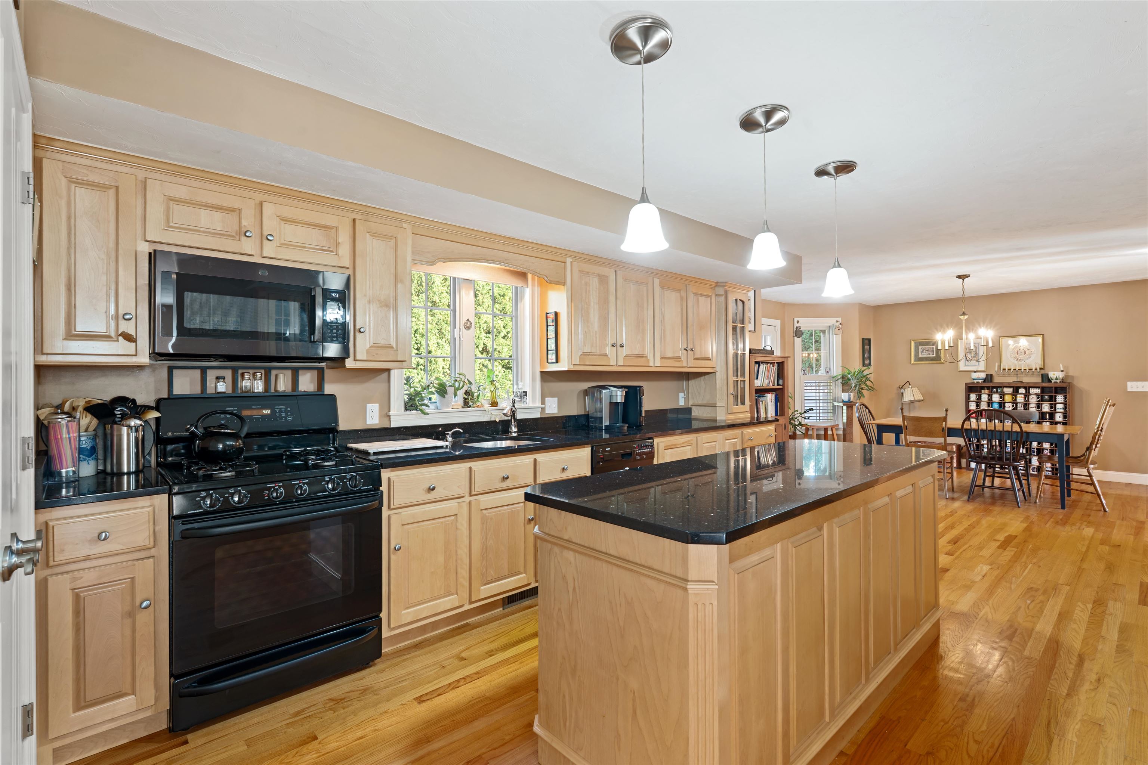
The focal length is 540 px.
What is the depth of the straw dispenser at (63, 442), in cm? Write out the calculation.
Endpoints: (61, 411), (61, 481)
Real size: about 25.3 cm
Apparent size = 481 - 411 = 70 px
Distance from the camera = focal length * real size / apparent size = 540 * 25.3 / 70 = 195.2 cm
